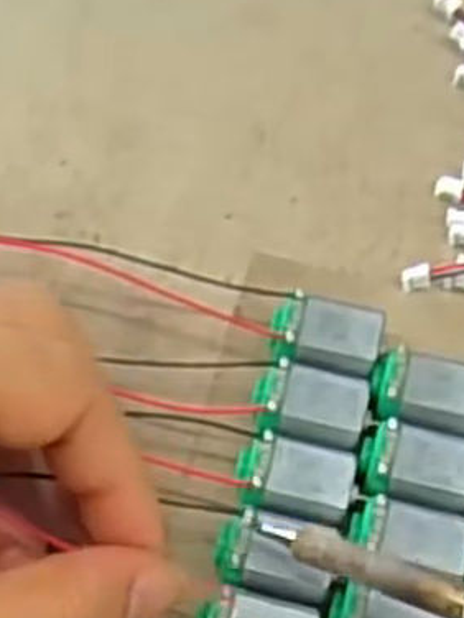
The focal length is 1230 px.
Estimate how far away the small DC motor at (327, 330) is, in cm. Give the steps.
Edge pixels: (271, 319), (381, 347)
Actual size ≈ 2.8 cm
Size in pixels = √((381 − 271)² + (347 − 319)²) = 114 px
Distance = focal length × actual size ÷ size in pixels = 1230 × 2.8 ÷ 114 = 30.2 cm
